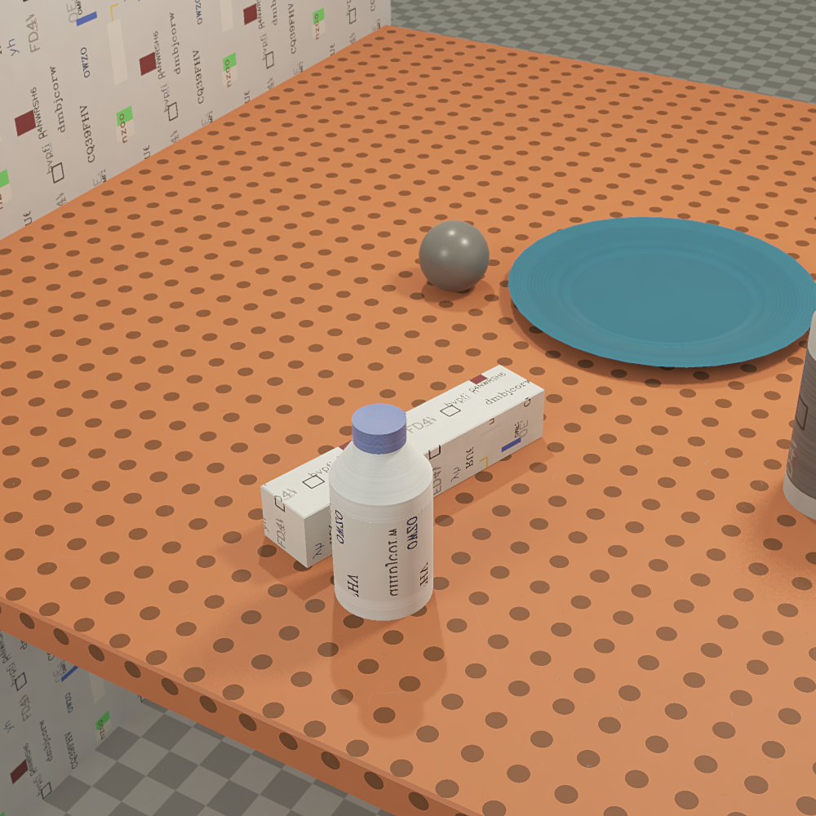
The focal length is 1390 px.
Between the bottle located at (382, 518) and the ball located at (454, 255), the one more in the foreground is the bottle.
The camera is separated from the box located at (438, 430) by 89 centimeters.
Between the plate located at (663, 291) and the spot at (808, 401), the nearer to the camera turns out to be the spot at (808, 401).
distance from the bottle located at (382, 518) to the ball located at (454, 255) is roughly 37 centimeters
